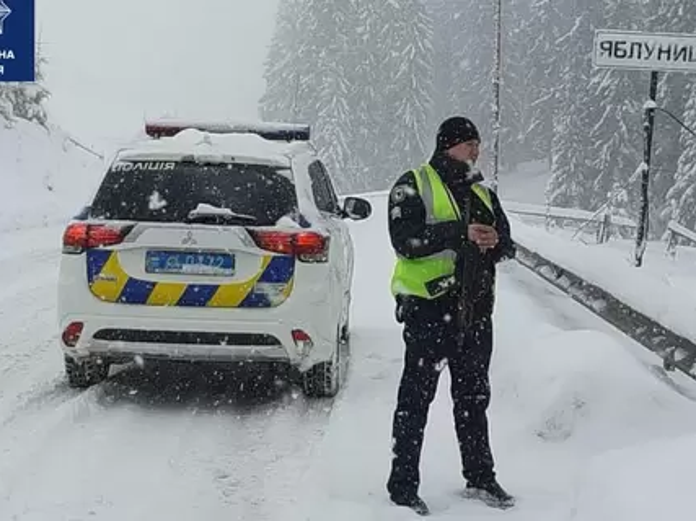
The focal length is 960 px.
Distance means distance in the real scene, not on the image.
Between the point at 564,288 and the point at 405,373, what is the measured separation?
3771mm

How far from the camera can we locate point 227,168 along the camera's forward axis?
6.67m

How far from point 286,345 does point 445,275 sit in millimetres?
1921

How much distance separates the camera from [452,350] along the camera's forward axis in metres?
4.83

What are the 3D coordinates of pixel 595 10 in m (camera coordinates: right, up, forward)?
(15.65, 15.80, 60.54)

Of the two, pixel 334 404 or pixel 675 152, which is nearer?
pixel 334 404

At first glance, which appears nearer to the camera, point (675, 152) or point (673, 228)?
point (673, 228)

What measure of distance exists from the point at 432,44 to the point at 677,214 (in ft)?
113

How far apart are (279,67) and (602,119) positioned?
2657cm

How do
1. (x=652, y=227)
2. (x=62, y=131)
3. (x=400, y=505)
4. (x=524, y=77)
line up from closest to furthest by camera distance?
(x=400, y=505)
(x=62, y=131)
(x=652, y=227)
(x=524, y=77)

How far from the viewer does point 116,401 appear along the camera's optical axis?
22.2ft

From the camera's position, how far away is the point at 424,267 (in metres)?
4.74

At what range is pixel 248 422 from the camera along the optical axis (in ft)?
20.9

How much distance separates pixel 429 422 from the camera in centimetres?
634

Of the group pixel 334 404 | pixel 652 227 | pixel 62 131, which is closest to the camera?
pixel 334 404

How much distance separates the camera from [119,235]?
20.7 feet

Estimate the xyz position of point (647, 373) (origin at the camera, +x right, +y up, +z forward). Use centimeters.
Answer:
(198, -75, 633)

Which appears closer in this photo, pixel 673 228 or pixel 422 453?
pixel 422 453

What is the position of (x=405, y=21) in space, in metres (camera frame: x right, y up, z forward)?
(3.78, 15.83, 63.63)

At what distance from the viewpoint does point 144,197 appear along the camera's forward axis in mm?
6577

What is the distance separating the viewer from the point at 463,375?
489cm

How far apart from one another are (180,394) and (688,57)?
5.94 m

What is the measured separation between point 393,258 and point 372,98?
49405mm
